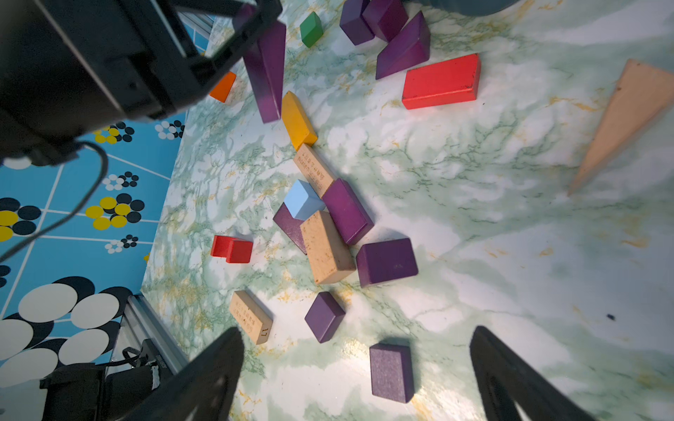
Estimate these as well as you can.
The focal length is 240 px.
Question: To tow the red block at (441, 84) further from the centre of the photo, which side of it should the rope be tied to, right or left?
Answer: right

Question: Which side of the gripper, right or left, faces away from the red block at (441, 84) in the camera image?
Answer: left

